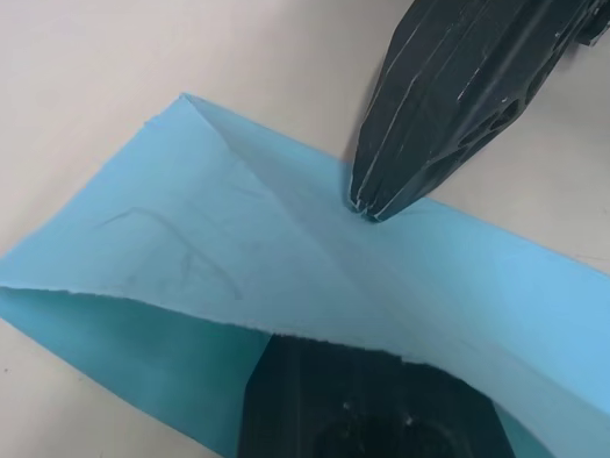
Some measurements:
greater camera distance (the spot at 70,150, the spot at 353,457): the spot at 70,150
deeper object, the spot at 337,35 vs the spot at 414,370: the spot at 337,35
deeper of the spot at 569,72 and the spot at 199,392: the spot at 569,72
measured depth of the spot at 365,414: 5.6cm
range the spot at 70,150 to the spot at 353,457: 8.8cm
